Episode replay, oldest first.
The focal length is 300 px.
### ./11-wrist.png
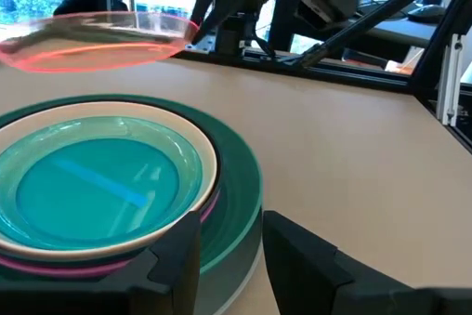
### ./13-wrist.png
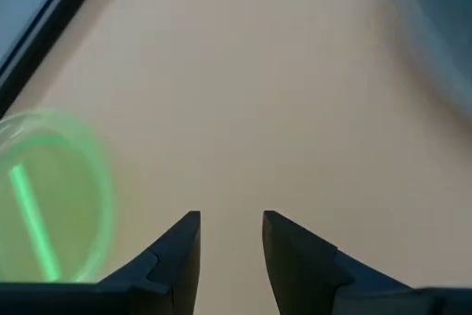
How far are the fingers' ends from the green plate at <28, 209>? About 18.5 cm.
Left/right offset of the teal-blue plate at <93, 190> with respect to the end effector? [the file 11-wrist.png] 9.6 cm to the left.
